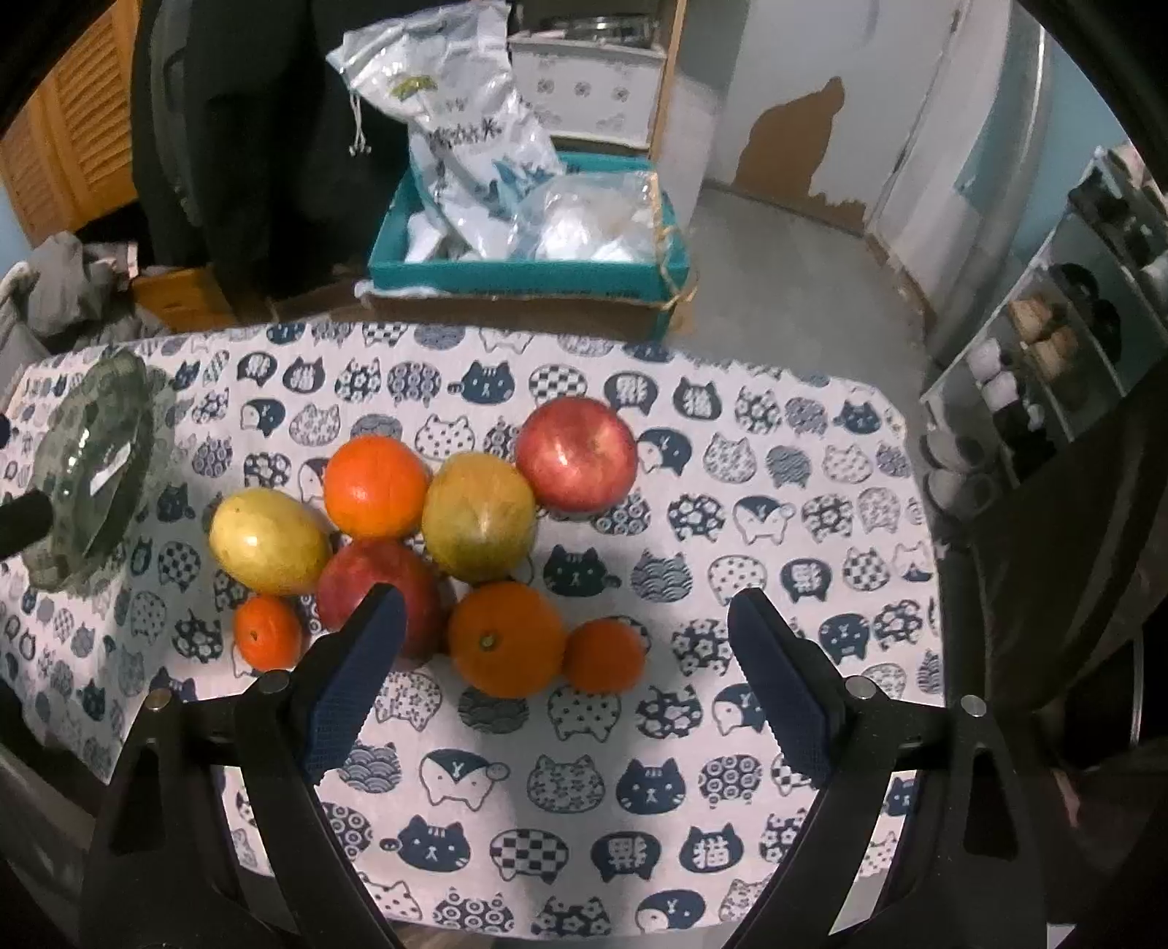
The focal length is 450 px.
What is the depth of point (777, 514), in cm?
29.9
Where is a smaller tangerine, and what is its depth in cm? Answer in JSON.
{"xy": [604, 654], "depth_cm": 22.2}
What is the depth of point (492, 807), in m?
0.20
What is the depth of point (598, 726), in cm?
23.1
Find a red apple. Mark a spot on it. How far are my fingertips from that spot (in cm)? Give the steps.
Where the fingertips would meet: at (568, 596), depth ≈ 12.9 cm
Red apple: at (577, 453), depth ≈ 24.7 cm
Forward = object depth - fingertip depth = 24.7 - 12.9 = 11.8 cm
Right of the fingertips ≈ 0.6 cm
Down from the fingertips ≈ -4.7 cm
Total distance = sqrt(forward^2 + right^2 + down^2) = sqrt(11.8^2 + 0.6^2 + (-4.7)^2) = 12.7 cm
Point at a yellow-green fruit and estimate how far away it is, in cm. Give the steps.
Location: (479, 515)
Edge pixels: (468, 584), (490, 454)
Apparent size = sqrt((490 - 468)^2 + (584 - 454)^2) = 132 px
Physical size ≈ 7.1 cm
Distance from the camera = focal length * physical size / apparent size = 450 * 7.1 / 132 = 24.2 cm
